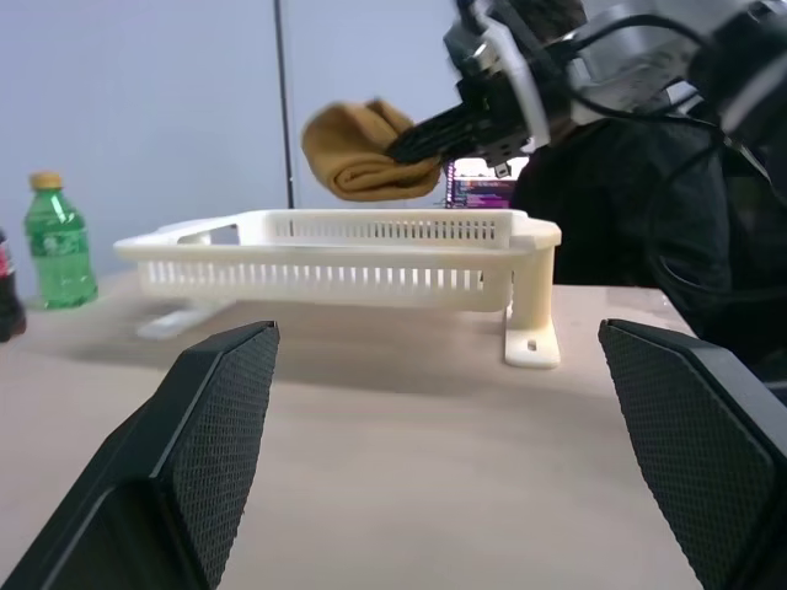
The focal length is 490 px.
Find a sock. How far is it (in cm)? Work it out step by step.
Location: (364, 151)
Opposite edges: (367, 102), (375, 201)
Apparent size = √((375 - 367)² + (201 - 102)²) = 99 px
Physical size ≈ 7.2 cm
Distance from the camera = focal length × physical size / apparent size = 490 × 7.2 / 99 = 35.6 cm
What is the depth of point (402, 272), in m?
0.336
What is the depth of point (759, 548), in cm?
6.0
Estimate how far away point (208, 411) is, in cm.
6.7
